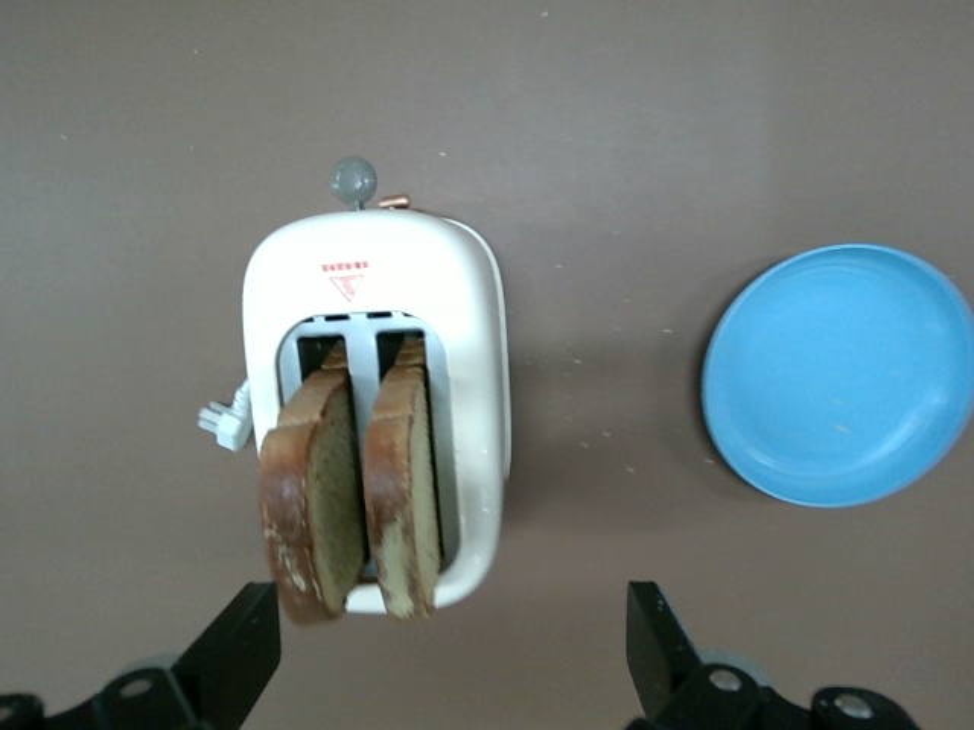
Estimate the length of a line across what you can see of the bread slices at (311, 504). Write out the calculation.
Physical size ≈ 10.5 cm
Edge pixels: (301, 389), (322, 620)
Size in the image = √((322 - 301)² + (620 - 389)²) = 232 px
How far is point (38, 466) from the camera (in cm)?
49.8
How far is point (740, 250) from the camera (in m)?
0.440
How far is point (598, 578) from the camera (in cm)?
49.6
